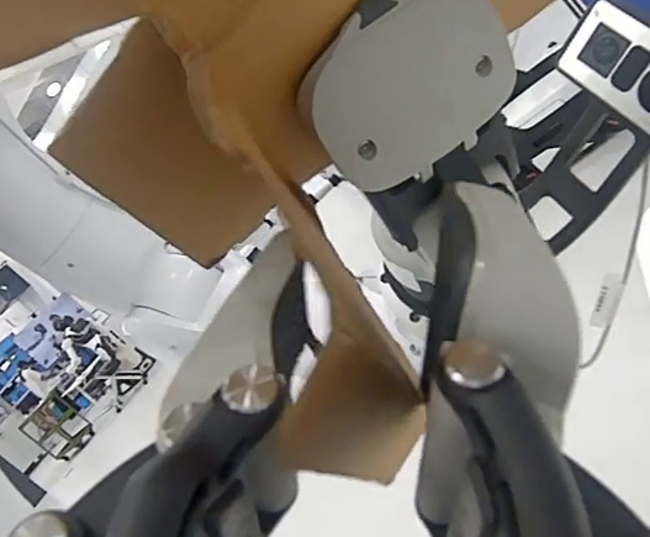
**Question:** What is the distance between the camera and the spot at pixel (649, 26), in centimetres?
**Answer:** ~21.4 centimetres

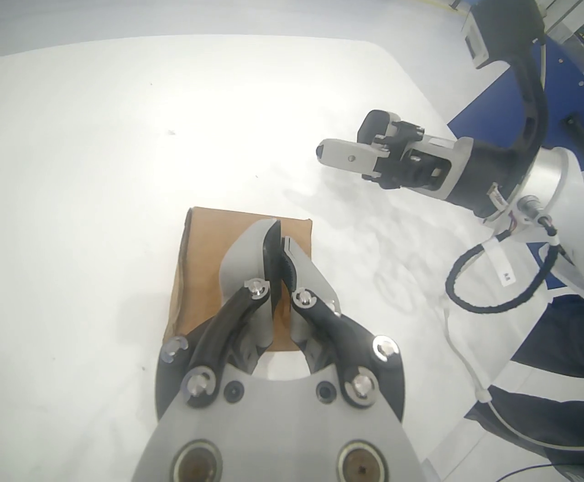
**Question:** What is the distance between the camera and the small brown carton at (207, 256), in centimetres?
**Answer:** ~17.9 centimetres

